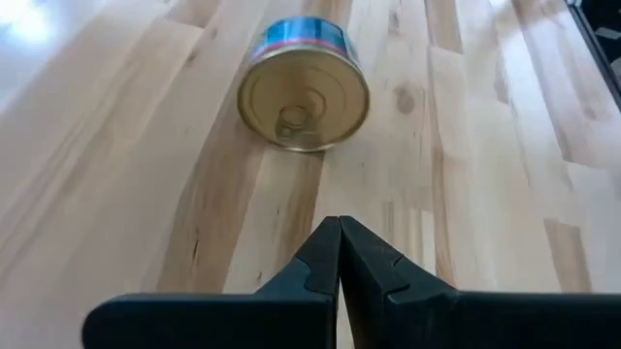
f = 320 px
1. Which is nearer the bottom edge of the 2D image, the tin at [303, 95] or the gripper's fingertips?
The gripper's fingertips.
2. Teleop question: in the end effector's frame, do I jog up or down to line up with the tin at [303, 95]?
up
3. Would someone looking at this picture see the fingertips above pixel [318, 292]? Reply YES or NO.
YES.
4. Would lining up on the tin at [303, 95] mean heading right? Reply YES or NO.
NO.
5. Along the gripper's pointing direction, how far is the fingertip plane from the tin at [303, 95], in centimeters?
11.0
